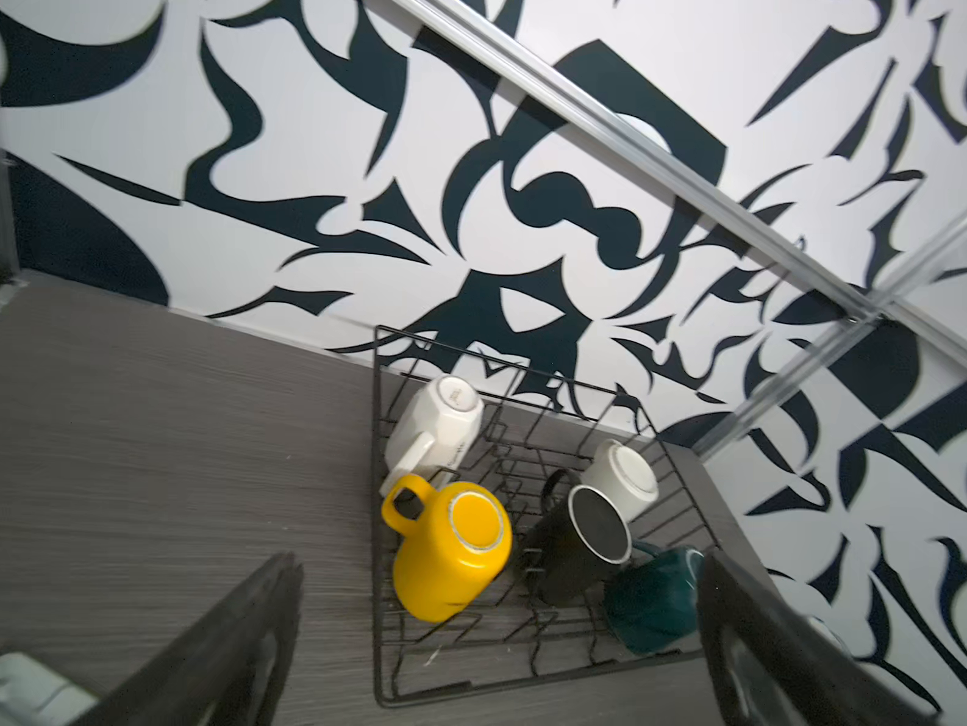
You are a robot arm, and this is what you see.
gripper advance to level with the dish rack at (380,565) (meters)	0.13
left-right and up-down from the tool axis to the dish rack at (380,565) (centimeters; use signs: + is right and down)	-8, 18
